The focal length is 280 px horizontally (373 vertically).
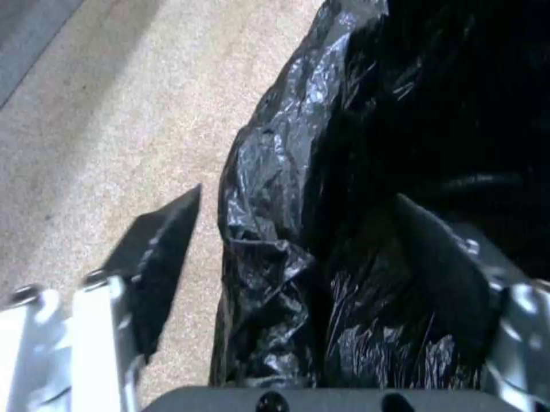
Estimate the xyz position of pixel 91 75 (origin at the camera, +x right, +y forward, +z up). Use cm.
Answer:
(-27.7, 41.6, 14.5)

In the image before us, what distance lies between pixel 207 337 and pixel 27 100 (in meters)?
0.369

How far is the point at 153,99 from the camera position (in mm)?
408

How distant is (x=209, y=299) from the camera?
330 mm

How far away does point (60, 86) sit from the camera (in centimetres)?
40.8

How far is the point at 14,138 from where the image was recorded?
1.244 ft

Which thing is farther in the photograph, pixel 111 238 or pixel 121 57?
pixel 121 57

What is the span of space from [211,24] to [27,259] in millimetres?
357

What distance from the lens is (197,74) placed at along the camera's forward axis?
42.4 cm

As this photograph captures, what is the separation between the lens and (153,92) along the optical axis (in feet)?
1.348

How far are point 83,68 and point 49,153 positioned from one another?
114 mm

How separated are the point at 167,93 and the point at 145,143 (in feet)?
0.226

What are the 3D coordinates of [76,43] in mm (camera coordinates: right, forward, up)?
(-313, 433, 189)

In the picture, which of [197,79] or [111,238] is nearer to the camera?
[111,238]

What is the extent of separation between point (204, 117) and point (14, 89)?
0.932ft

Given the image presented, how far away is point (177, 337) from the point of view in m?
0.317

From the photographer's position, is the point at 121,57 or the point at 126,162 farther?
the point at 121,57

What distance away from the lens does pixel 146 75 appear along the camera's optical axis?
42.0 cm

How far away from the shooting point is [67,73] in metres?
0.415

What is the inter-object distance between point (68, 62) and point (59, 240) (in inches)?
8.60

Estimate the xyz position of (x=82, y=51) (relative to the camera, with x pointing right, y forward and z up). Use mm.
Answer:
(-301, 429, 178)
